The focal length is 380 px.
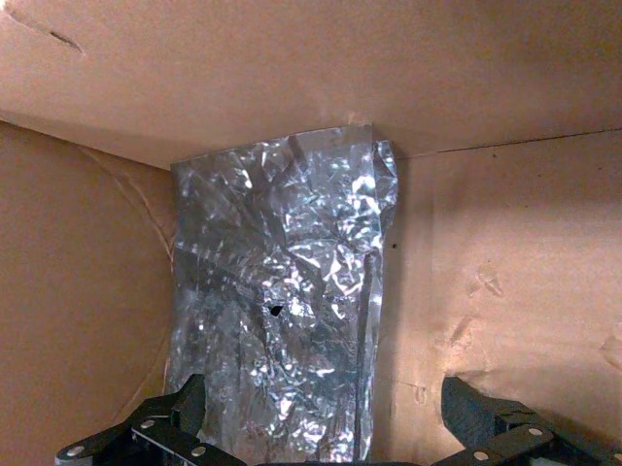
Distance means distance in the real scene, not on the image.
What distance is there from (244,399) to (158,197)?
0.145 metres

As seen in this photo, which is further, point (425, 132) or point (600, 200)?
point (425, 132)

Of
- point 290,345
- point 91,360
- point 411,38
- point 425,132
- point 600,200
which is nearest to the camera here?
point 411,38

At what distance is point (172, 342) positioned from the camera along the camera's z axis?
262mm

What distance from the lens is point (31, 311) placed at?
0.665ft

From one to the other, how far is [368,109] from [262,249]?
97 mm

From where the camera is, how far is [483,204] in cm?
16.7

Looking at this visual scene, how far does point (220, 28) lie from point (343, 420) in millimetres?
169

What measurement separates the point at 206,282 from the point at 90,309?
0.070 metres

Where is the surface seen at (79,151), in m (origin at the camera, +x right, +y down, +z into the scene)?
(-0.135, -0.047, 0.222)

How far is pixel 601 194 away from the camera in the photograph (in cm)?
14.1

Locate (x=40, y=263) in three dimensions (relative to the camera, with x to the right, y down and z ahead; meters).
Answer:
(-0.146, 0.018, 0.206)

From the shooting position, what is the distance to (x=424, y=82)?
0.129 m

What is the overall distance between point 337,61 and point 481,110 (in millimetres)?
61

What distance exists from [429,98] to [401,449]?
0.493ft

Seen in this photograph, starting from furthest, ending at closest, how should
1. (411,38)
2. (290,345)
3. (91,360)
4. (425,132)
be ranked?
(91,360), (290,345), (425,132), (411,38)

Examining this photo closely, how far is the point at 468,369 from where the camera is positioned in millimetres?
159

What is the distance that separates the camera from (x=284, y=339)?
198 mm

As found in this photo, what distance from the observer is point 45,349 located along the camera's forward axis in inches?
8.19

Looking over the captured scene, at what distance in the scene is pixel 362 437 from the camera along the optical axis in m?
0.172

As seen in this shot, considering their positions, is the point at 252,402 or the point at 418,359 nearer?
the point at 418,359

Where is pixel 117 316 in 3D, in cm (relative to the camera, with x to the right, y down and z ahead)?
(-12.2, 5.4, 24.1)
